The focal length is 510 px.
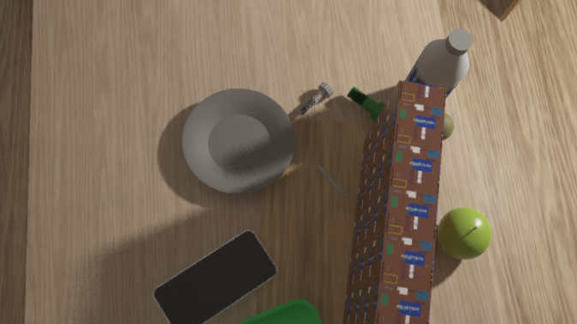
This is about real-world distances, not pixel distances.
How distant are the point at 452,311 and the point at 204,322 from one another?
1.101 feet

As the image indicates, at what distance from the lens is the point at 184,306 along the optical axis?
0.666 m

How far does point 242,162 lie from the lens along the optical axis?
0.734 m

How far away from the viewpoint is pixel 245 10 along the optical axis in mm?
815

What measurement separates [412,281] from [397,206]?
77 millimetres

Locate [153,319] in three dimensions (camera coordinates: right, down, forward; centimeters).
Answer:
(-17.5, 20.4, 66.7)

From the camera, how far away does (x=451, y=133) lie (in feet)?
2.430

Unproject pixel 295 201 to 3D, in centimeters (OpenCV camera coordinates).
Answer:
(1.0, 5.6, 72.6)

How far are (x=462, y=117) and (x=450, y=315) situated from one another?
96.5cm

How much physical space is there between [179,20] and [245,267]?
0.392 m

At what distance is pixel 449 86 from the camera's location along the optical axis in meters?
0.674

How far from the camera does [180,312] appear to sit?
663 millimetres

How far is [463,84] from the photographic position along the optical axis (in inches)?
61.93

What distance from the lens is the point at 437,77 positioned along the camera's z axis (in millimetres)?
662
